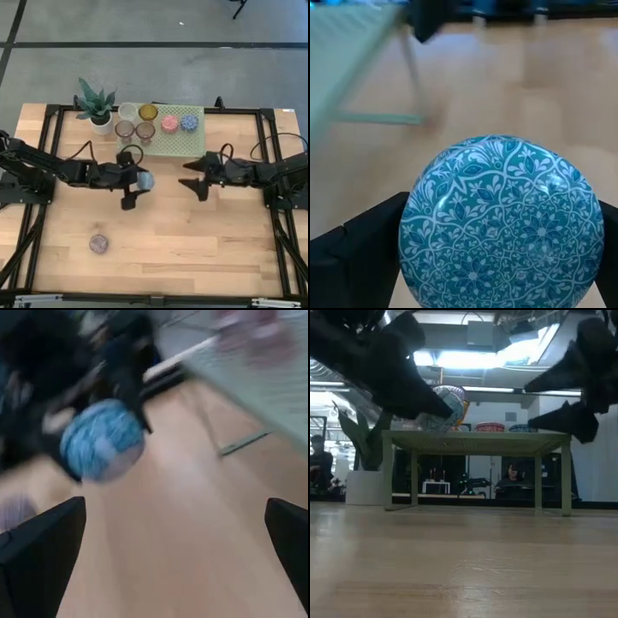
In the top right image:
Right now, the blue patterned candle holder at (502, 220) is 1.3 in from the gripper tips.
